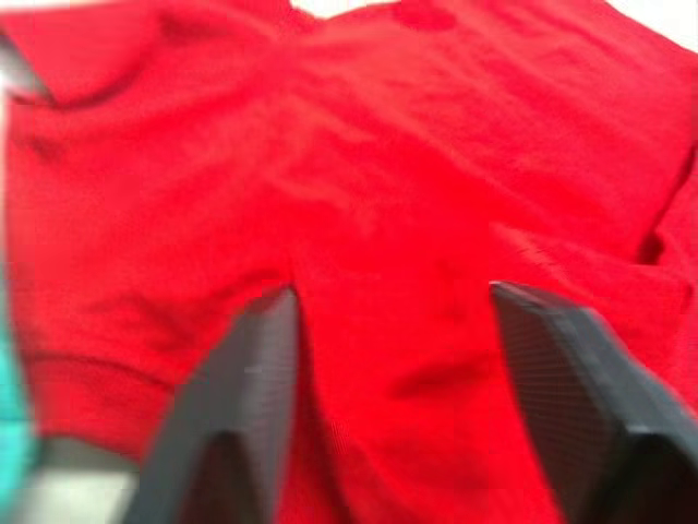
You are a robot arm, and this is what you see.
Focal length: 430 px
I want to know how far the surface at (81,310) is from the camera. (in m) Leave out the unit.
0.106

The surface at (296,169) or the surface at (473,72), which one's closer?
surface at (296,169)

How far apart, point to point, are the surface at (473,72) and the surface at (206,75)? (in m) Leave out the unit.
0.121

